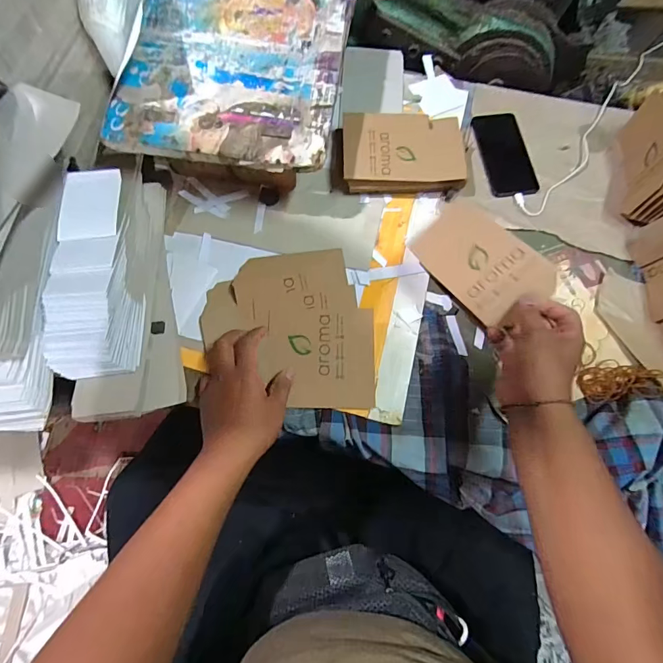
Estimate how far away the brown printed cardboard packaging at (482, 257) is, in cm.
49.4
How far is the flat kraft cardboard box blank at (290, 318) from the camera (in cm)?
52.8
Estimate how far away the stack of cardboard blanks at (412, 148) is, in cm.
63.3
